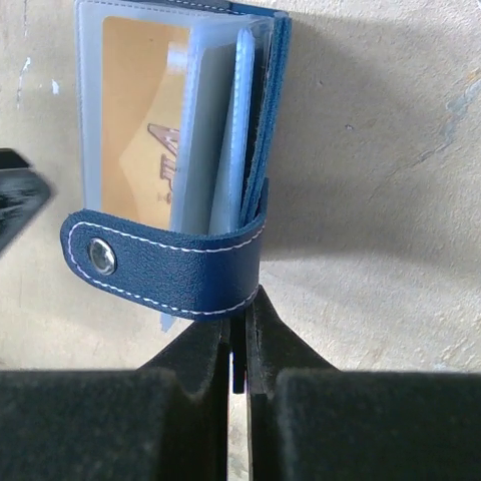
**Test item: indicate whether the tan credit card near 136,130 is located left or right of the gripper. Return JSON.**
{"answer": "left"}

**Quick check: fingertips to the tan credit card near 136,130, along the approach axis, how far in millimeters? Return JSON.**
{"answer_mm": 57}

